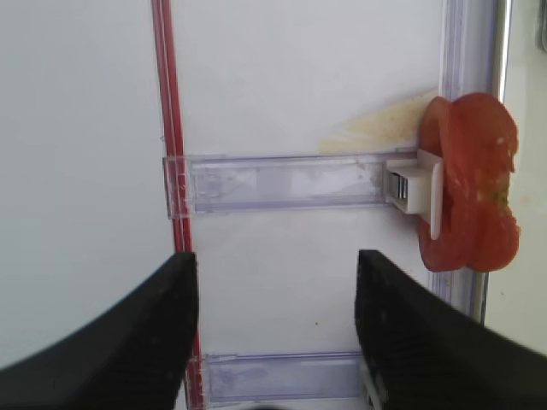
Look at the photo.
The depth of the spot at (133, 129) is 10.0 inches.
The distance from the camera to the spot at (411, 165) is 9.7 inches.
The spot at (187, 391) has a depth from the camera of 11.7 inches.
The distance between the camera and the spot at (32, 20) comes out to 9.5 inches.
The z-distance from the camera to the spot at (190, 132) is 10.0 inches.
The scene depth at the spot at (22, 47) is 9.6 inches.
